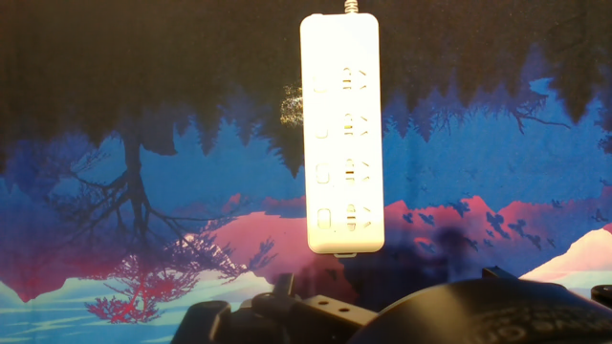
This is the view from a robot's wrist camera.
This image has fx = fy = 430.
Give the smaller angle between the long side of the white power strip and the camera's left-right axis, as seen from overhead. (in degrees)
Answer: 88°
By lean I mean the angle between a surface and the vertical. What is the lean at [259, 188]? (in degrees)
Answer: 90°
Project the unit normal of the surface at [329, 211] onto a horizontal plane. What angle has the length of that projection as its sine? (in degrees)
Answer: 3°
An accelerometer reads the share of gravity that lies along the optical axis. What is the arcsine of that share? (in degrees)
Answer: 88°
